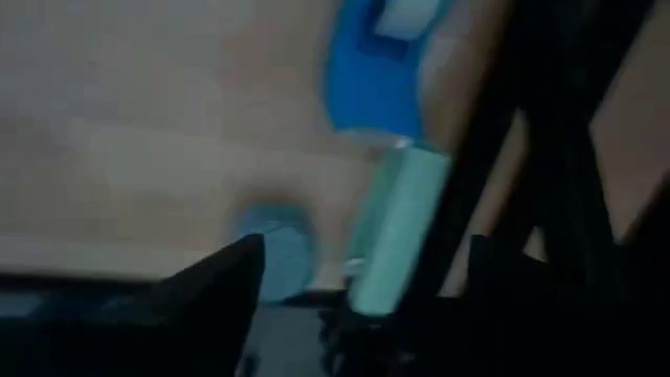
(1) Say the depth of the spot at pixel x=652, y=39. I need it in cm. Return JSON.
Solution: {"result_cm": 20.1}
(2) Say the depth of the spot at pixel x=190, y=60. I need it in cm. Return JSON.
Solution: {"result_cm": 18.8}
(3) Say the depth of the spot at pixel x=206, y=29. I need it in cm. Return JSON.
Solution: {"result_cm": 18.2}
